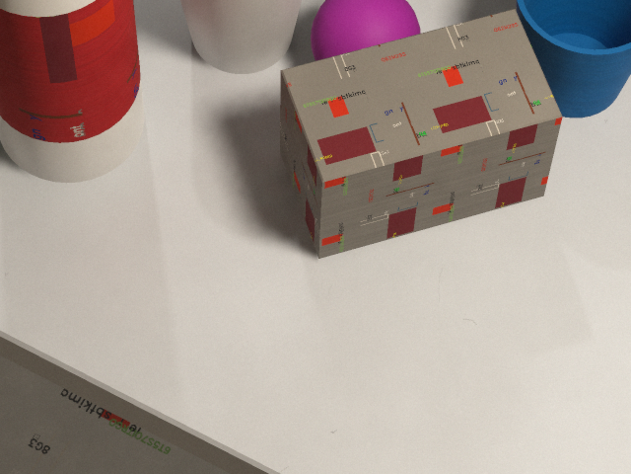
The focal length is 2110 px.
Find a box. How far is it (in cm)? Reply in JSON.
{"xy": [417, 132], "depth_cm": 100.2}
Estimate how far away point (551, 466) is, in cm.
100.8
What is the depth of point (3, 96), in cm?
102.1
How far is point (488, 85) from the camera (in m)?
1.015
